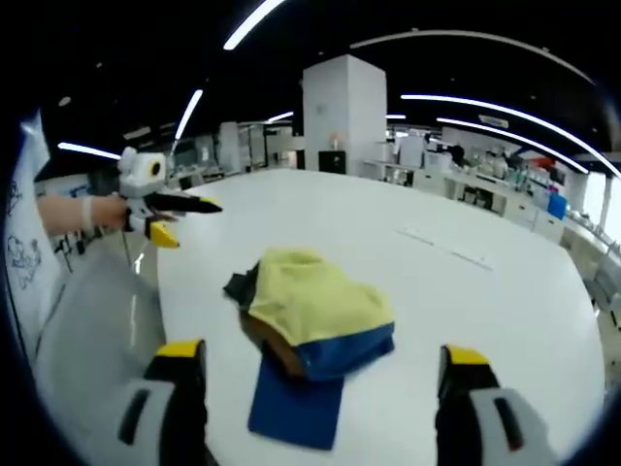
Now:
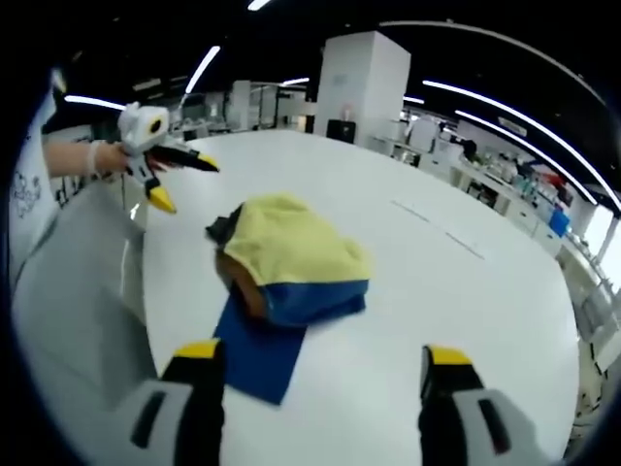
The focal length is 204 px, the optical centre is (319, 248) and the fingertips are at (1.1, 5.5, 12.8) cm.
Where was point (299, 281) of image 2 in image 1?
[330, 336]
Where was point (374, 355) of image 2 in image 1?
[408, 390]
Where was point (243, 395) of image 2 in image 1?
[292, 447]
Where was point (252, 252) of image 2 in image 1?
[278, 312]
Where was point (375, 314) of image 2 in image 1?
[404, 351]
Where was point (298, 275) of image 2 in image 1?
[328, 330]
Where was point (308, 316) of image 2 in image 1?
[344, 367]
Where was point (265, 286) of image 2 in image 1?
[299, 346]
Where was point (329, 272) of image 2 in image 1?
[356, 322]
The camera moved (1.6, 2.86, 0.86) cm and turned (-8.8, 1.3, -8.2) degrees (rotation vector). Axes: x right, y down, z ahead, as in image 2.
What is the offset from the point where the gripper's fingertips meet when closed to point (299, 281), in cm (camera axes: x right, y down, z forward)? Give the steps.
Match in image 1: (330, 336)
Lens distortion: too large to triangulate
Depth by eye ≈ 20.9 cm
Right of the camera = (x - centre x) · depth / focal length = (299 - 319) · 20.9 / 204 = -2.0 cm
Down from the camera = (y - centre y) · depth / focal length = (281 - 248) · 20.9 / 204 = 3.4 cm
Offset = (right, down, depth) - fingertips = (-2.0, 3.4, 20.9) - (1.1, 5.5, 12.8) = (-3.1, -2.1, 8.1) cm
Between the fingers? no
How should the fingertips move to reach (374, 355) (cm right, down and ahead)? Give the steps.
Match in image 1: (408, 390)
Lens distortion: too large to triangulate
Depth by eye ≈ 17.9 cm
Right of the camera ≈ 5.5 cm
Down from the camera ≈ 10.8 cm
Offset = (right, down, depth) - fingertips = (5.5, 10.8, 17.9) - (1.1, 5.5, 12.8) = (4.4, 5.3, 5.1) cm
Between the fingers? no
